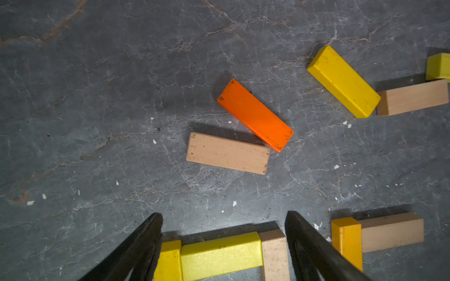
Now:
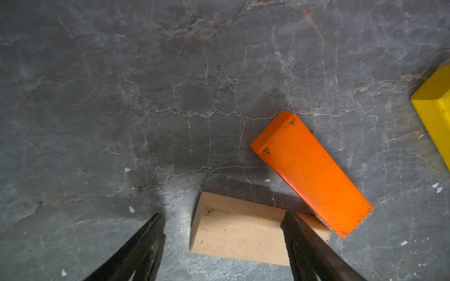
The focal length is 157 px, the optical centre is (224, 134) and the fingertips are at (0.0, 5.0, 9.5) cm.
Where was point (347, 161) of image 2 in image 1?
[277, 108]
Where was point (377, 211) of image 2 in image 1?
[307, 141]
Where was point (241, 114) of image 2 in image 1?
[209, 85]
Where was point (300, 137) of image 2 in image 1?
[239, 90]
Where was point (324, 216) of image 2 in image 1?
[262, 136]
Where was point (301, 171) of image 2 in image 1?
[243, 109]
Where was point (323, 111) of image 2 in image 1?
[255, 80]
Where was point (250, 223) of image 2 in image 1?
[218, 142]
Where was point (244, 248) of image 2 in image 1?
[216, 158]
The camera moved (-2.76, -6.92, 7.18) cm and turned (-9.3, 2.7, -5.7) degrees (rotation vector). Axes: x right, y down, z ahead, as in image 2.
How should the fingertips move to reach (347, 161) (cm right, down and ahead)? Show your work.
Match in image 1: (277, 108)
Lens distortion: small
With the camera's turn undone = (277, 108) rotated by (9.3, -2.7, 5.7) degrees = (274, 87)
Shift in y = 87 - 161 = -74 px
Pixels from centre = 87 - 134 = -47 px
Depth = (focal length · move down - pixels from centre · move ahead) / shift = (157 · (-6.92) - (-47) · 7.18) / (-74) = (-1086.44 - (-337.46)) / (-74) = -748.98 / (-74) = 10.1 cm
Right of the camera ≈ 7.9 cm
Down from the camera ≈ 1.6 cm
Offset = (right, down, depth) - fingertips = (7.9, 1.6, 10.1) - (0.0, 5.0, 9.5) = (7.9, -3.4, 0.6) cm
Would closing now pinch that exact spot? no
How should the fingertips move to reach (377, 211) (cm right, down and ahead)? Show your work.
Match in image 1: (307, 141)
Lens distortion: small
With the camera's turn undone = (307, 141) rotated by (9.3, -2.7, 5.7) degrees = (298, 123)
Shift in y = 123 - 211 = -88 px
Pixels from centre = 123 - 134 = -11 px
Depth = (focal length · move down - pixels from centre · move ahead) / shift = (157 · (-6.92) - (-11) · 7.18) / (-88) = (-1086.44 - (-78.98)) / (-88) = -1007.46 / (-88) = 11.4 cm
Right of the camera ≈ 11.1 cm
Down from the camera ≈ 5.3 cm
Offset = (right, down, depth) - fingertips = (11.1, 5.3, 11.4) - (0.0, 5.0, 9.5) = (11.1, 0.3, 1.9) cm
Would closing now pinch that exact spot? no
